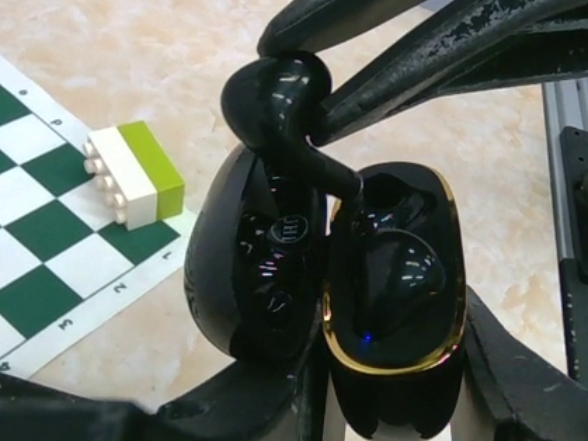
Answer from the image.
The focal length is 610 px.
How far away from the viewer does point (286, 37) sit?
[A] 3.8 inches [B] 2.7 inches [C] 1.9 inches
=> A
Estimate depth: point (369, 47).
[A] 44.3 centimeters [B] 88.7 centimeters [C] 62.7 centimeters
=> C
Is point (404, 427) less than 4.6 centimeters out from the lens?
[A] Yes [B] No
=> B
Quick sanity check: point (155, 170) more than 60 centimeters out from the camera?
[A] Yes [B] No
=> B
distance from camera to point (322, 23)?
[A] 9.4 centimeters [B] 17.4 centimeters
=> A
